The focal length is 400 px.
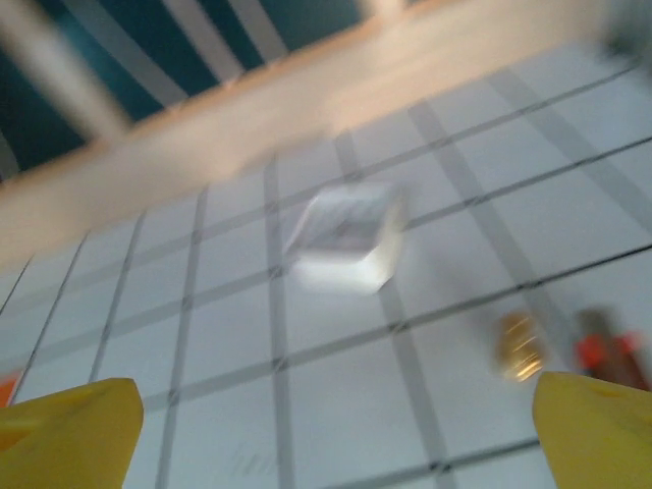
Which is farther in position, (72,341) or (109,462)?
(72,341)

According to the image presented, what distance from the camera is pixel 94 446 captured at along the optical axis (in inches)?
3.07

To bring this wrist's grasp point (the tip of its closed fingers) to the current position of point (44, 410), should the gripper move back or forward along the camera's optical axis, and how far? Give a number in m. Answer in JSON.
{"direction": "back", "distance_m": 0.017}

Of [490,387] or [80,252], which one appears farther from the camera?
[80,252]

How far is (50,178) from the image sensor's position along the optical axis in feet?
1.685

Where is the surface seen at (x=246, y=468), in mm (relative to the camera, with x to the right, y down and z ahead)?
(-56, 154, 280)

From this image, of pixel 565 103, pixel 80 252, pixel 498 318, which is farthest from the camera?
pixel 80 252

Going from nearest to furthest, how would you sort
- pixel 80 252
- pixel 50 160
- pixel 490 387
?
pixel 490 387, pixel 50 160, pixel 80 252

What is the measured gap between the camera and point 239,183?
529 mm

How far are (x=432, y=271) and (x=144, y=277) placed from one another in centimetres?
33.2

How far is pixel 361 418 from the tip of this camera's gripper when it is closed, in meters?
0.200

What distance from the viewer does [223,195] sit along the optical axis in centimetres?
52.5

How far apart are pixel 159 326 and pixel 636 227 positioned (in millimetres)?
423

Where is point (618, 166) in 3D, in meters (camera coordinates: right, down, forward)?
(0.245, -0.069, 0.333)

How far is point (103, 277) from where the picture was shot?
502 millimetres

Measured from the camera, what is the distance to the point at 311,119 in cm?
50.4

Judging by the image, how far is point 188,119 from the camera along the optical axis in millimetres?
484

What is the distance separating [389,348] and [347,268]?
7.1 centimetres

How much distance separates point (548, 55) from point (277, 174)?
0.353 meters

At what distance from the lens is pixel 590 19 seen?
0.460 metres

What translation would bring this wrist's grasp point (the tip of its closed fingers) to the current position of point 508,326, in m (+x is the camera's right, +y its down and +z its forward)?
(0.108, 0.012, 0.148)

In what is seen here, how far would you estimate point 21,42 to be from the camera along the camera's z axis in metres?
0.407

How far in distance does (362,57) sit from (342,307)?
29.5 centimetres

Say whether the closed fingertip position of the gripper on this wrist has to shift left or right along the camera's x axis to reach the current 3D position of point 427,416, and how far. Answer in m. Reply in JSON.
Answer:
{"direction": "right", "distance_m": 0.064}

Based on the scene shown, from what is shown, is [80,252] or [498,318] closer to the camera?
[498,318]

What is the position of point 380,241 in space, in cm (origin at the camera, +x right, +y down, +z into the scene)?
(4.4, -0.6, 32.3)

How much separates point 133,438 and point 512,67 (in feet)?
1.768
